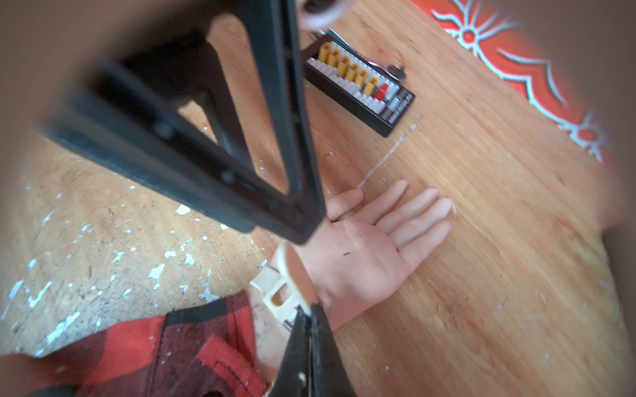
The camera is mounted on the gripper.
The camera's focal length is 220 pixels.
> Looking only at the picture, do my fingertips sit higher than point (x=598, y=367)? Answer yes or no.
Yes.
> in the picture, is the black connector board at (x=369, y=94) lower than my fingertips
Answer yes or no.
No.
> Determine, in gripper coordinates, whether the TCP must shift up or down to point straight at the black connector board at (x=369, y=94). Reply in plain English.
You'd move up.
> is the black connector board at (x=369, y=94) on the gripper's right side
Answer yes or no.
yes
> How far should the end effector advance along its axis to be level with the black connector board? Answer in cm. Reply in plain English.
22.5 centimetres along the approach axis.
